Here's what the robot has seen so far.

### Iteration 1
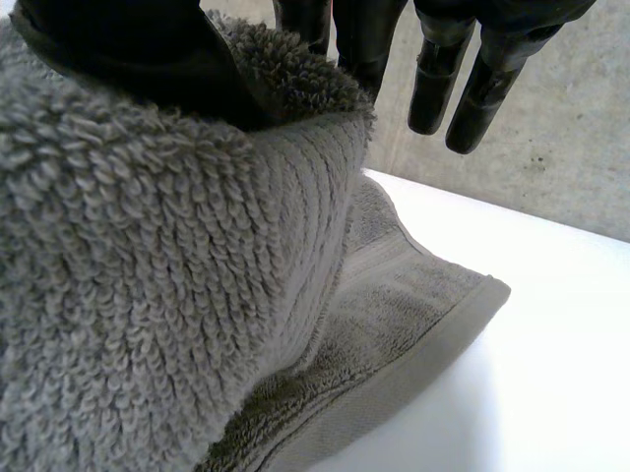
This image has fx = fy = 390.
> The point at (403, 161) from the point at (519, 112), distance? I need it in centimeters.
18.0 cm.

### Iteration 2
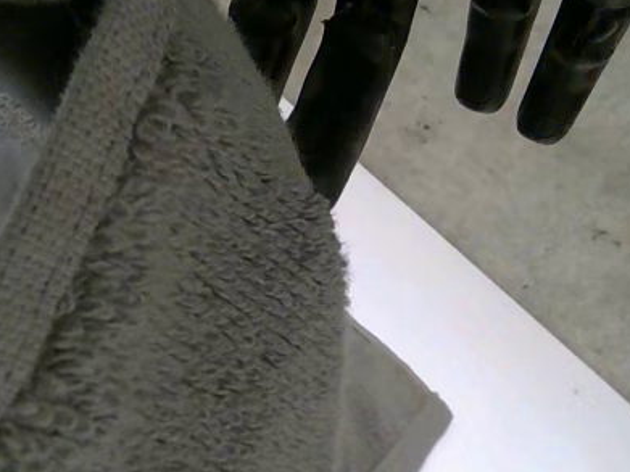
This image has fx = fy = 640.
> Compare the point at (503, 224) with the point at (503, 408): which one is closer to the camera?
The point at (503, 408).
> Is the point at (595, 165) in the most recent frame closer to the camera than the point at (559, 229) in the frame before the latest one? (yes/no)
No.
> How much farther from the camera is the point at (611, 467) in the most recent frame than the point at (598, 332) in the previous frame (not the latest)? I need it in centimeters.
22.3 cm.
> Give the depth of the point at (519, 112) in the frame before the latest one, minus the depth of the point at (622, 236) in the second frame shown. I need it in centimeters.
-8.2 cm.
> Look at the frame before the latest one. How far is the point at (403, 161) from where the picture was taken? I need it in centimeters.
63.7 cm.
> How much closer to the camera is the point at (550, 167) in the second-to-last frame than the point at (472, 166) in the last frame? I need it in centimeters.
13.8 cm.
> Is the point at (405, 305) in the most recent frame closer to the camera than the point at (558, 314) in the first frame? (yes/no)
No.
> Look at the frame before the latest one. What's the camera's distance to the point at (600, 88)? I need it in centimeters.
47.6 cm.
